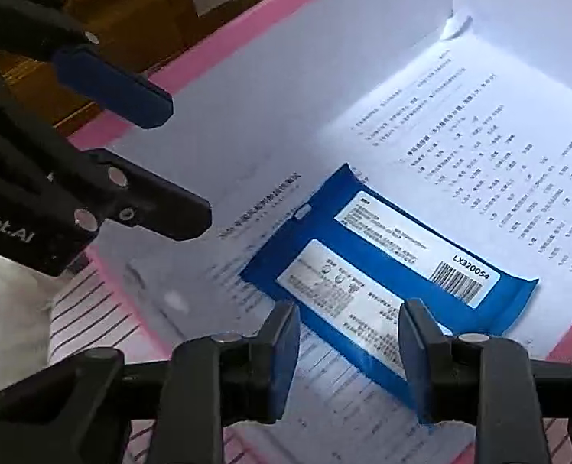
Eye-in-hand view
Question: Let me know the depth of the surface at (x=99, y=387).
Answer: 8.2 cm

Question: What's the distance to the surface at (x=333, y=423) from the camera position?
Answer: 25.0 cm

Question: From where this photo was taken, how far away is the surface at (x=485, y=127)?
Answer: 32.9 cm

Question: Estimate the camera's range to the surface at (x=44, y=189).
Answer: 12.9 cm

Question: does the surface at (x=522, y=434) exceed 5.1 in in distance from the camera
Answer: Nope

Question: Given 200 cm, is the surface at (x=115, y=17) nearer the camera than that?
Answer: Yep

